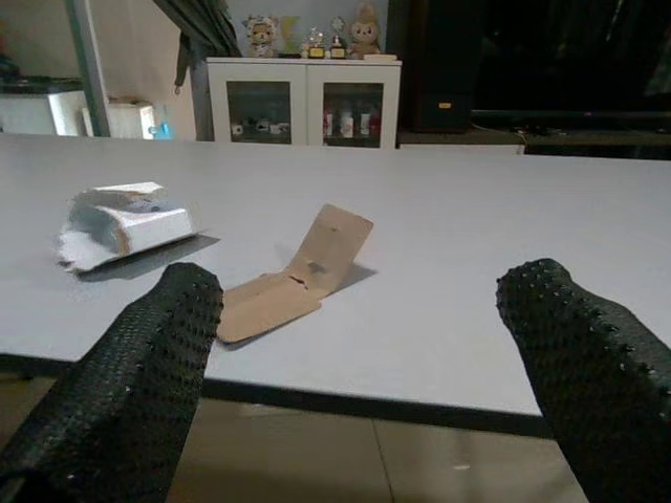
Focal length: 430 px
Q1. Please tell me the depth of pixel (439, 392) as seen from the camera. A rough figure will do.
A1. Roughly 23 cm.

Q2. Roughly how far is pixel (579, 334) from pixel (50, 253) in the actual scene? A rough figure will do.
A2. Close to 41 cm.

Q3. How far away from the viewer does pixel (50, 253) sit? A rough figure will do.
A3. Roughly 37 cm.

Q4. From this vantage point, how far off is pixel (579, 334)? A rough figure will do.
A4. 8 cm or so.

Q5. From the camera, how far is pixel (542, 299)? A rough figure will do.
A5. It's roughly 9 cm from the lens.

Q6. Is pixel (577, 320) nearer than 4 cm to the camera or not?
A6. No

